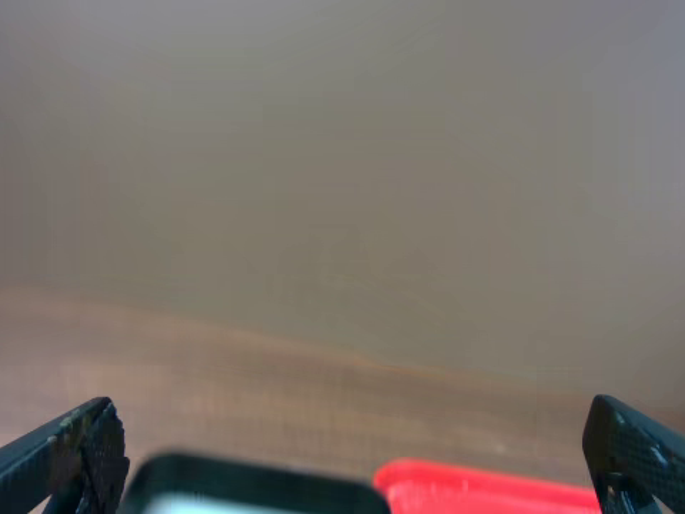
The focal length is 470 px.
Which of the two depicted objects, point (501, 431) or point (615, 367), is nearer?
point (501, 431)

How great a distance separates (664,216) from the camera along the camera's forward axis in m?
0.606

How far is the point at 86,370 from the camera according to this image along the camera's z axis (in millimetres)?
489

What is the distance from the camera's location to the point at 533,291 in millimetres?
636

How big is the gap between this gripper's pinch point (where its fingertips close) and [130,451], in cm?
37.6

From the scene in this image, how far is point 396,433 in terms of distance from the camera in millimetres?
505

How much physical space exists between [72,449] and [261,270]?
0.542 meters

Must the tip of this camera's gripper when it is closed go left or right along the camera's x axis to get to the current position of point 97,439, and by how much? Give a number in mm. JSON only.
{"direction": "left", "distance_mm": 48}

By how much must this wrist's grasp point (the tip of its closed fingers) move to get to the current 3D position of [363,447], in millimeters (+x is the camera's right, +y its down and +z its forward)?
(20, 160, 374)

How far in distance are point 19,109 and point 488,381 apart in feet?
2.317

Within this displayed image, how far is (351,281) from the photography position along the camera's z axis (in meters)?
0.625

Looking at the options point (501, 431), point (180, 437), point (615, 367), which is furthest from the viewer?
point (615, 367)

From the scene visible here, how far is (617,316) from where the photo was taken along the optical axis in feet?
2.132

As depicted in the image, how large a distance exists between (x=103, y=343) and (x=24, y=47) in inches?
13.82

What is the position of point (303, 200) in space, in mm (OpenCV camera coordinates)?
(-50, -72, 592)

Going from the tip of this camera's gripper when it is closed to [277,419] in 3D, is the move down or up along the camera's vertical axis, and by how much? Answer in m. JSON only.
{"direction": "down", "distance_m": 0.134}

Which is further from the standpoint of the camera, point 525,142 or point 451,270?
point 451,270

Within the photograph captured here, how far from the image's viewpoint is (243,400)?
0.501 m

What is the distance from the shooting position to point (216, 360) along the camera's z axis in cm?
56.5

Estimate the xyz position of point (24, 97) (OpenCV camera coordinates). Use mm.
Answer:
(-374, -188, 551)

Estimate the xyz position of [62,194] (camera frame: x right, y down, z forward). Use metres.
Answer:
(-0.351, -0.078, 0.585)

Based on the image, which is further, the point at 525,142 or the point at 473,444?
the point at 525,142

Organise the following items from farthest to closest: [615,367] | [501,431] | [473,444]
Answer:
[615,367] → [501,431] → [473,444]

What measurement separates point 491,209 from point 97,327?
520mm

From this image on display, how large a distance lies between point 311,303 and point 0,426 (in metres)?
0.353

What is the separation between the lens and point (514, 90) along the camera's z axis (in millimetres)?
557

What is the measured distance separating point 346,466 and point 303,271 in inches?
10.27
